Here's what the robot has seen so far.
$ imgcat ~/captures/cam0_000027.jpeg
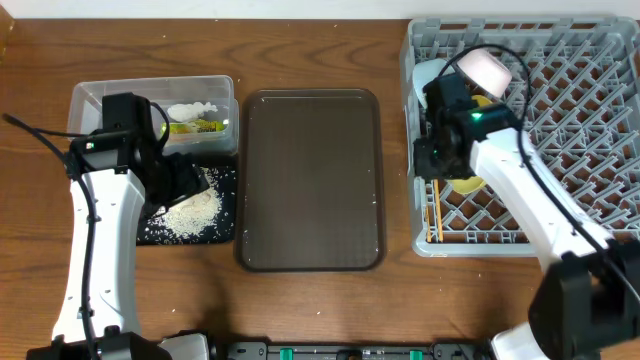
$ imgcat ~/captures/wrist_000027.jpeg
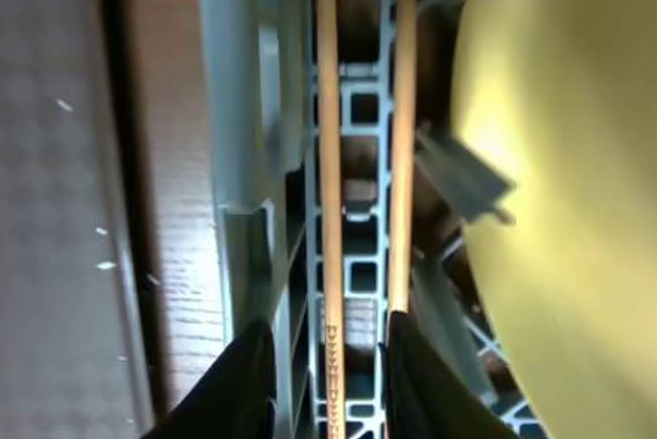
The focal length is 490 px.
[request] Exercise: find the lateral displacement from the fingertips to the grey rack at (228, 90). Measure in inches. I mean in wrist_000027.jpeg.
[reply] left 0.7 in
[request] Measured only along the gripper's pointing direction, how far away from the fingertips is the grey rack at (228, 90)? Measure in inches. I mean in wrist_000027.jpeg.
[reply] approx. 0.8 in
